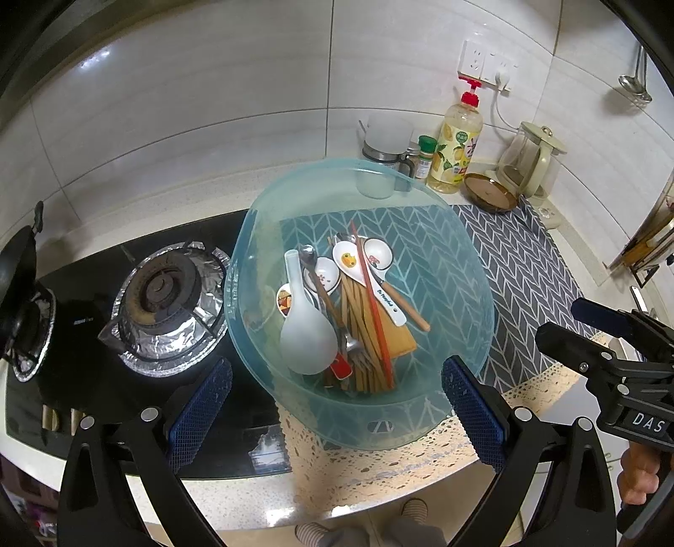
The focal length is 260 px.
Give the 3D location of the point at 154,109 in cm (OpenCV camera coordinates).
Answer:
(-30.7, -29.7, 27.7)

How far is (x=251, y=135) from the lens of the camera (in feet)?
1.280

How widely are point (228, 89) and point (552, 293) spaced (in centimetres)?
67.5

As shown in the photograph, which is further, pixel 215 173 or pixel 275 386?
pixel 215 173

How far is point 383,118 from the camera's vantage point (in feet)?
1.235

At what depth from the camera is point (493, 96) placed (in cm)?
39.6

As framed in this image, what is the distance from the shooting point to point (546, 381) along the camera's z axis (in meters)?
0.265

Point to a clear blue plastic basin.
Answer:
(455, 269)

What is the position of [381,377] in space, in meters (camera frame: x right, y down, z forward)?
(0.047, 0.096, 0.257)

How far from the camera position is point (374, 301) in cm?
29.7

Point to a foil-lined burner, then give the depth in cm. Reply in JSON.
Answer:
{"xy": [162, 303], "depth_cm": 27.2}

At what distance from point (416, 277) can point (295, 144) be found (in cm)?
32.6

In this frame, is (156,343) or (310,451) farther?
(156,343)

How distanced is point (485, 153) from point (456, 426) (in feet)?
2.101

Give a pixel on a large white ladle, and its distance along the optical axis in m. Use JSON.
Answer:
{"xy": [306, 333], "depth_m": 0.273}

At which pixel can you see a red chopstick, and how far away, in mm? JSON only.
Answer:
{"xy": [373, 303], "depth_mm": 295}

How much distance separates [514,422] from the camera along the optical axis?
60 millimetres

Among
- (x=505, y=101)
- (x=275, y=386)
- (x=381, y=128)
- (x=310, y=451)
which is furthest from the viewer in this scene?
(x=505, y=101)

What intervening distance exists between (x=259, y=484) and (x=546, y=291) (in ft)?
1.736

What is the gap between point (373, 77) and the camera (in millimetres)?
350

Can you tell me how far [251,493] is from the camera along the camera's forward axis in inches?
7.44
